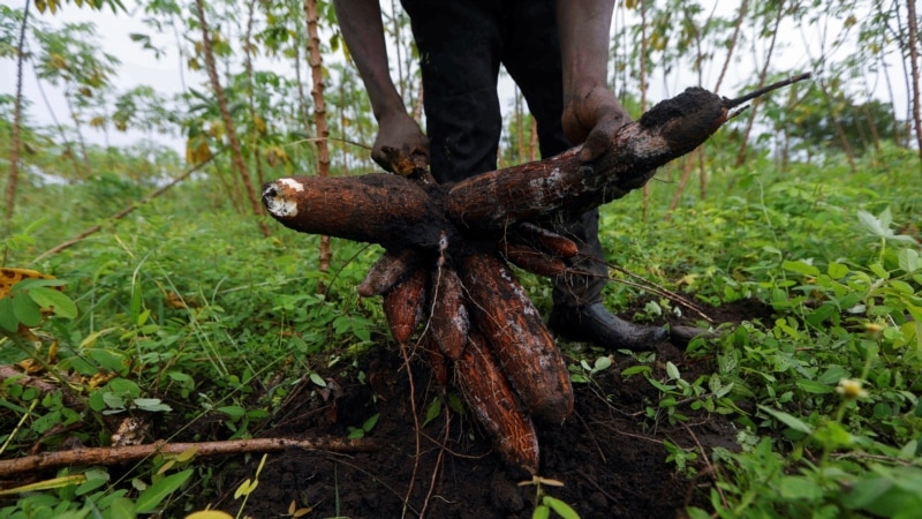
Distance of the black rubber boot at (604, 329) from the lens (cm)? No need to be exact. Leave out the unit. 89
